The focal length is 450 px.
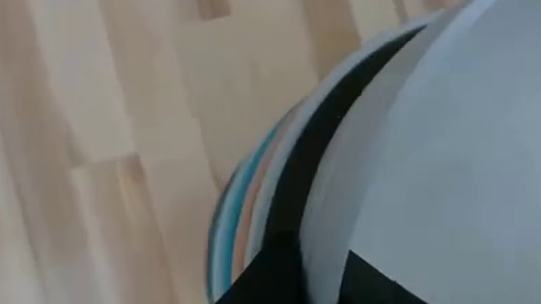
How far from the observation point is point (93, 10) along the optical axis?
0.301 metres

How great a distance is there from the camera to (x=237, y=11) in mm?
321

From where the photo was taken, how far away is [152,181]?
29.0 cm

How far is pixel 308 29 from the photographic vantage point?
330mm

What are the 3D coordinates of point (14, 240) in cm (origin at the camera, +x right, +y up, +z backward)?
(-16.0, -5.5, -26.8)

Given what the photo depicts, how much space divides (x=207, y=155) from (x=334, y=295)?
0.765ft

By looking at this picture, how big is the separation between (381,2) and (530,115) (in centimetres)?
23.6

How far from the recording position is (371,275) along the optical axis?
3.06 inches

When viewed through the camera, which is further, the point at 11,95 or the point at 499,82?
the point at 11,95

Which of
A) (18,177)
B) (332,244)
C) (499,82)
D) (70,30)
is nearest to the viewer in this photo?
(332,244)

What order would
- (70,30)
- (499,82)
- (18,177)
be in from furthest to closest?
(70,30) > (18,177) > (499,82)

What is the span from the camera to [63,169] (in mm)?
280

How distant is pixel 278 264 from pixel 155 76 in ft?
0.802

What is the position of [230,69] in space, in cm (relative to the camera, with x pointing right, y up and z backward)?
(-2.8, 5.8, -31.3)

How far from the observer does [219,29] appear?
31.6 cm

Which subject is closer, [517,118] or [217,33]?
[517,118]

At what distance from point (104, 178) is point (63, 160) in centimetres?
2.8

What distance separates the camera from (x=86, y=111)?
289 mm

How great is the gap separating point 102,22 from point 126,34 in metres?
0.018

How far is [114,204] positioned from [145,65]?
0.317ft

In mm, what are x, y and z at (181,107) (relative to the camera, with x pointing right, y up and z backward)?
(-61, 30, -302)

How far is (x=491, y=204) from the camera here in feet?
0.441

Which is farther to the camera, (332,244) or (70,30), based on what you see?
(70,30)
